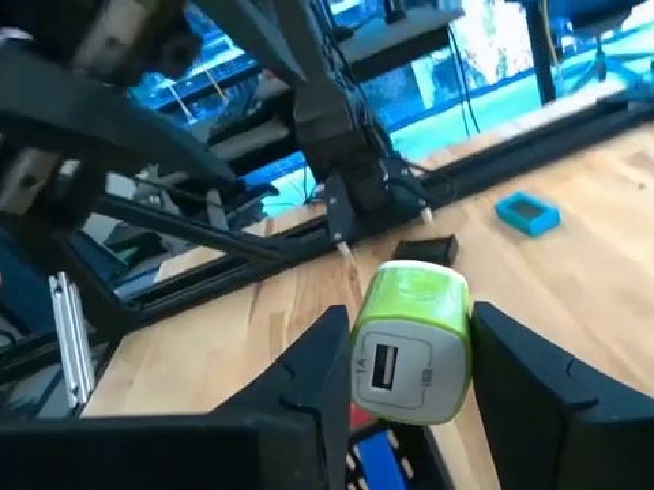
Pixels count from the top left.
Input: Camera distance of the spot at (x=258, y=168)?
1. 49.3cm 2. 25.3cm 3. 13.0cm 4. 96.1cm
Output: 4.
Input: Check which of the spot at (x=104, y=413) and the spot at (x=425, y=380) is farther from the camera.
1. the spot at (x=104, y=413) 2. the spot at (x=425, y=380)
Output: 1.
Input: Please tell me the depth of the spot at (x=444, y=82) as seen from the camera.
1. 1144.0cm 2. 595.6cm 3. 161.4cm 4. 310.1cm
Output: 4.
